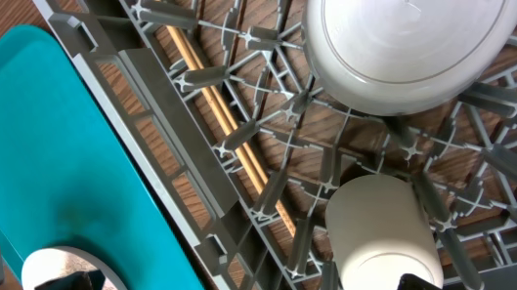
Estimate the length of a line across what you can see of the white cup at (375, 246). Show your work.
Actual size ≈ 6.2 cm
Edge pixels: (334, 261), (429, 229)
Apparent size = √((429 − 334)² + (261 − 229)²) = 100 px
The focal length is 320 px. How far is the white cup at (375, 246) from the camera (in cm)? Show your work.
Distance from the camera = focal length × actual size / apparent size = 320 × 6.2 / 100 = 19.8 cm
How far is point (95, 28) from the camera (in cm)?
23.6
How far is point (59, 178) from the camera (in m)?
0.40
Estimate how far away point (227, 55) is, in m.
0.27
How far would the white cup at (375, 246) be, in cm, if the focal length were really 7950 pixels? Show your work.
Distance from the camera = focal length × actual size / apparent size = 7950 × 6.2 / 100 = 492.9 cm
